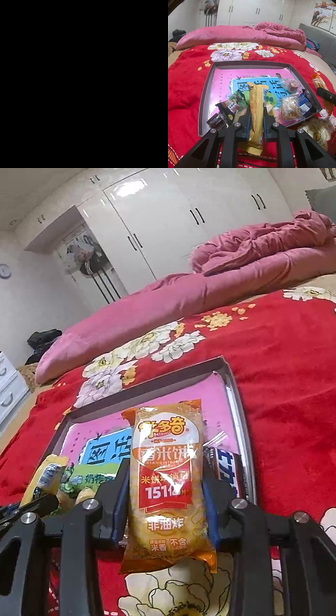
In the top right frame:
Operator: Which is further into the scene, the tray near (206, 82) or the yellow wafer pack near (255, 103)? Reply in plain English.
Robot: The tray is more distant.
Operator: Which is further into the scene, the surface at (262, 154) or the surface at (283, 102)? Reply in plain English.
Robot: The surface at (283, 102) is more distant.
Operator: Which is further into the scene, the surface at (196, 124) or the surface at (205, 95)? Reply in plain English.
Robot: The surface at (205, 95) is more distant.
Operator: How much distance separates the camera from the surface at (236, 89)? Reply in plain English.
Robot: Roughly 206 mm from the viewpoint.
Operator: Find the distance between the surface at (213, 96) and the camera. Reply in plain English.
Robot: Depth: 180 mm.
Operator: Where along the depth axis is the surface at (316, 125), counting from the camera? Reply in plain English.
Robot: The camera is 145 mm from the surface at (316, 125).
Operator: How far apart are the surface at (236, 89) and the tray near (206, 82) in real space, point to point? Reply in plain English.
Robot: Roughly 81 mm in a straight line.
